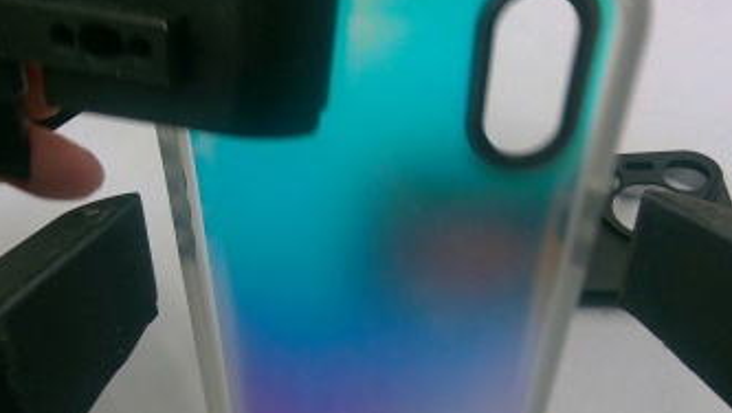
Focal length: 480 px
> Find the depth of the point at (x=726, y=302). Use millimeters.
88 millimeters
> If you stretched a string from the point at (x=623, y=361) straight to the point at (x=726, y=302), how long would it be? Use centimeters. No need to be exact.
11 centimeters
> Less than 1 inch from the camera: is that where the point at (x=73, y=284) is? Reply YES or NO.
NO
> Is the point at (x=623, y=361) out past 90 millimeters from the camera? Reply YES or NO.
YES
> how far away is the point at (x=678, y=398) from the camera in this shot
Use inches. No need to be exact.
7 inches
